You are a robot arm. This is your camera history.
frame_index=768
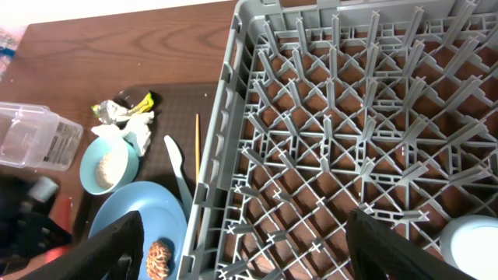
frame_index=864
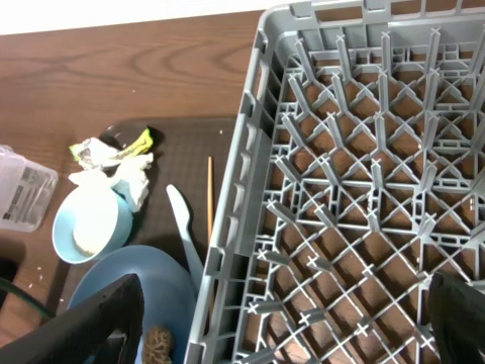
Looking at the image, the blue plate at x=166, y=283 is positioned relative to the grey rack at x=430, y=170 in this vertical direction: down.
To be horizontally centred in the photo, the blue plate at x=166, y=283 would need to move right.
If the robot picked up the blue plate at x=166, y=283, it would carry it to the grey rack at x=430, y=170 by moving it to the right in the frame.
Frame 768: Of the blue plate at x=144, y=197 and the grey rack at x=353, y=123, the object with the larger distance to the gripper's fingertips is the blue plate.
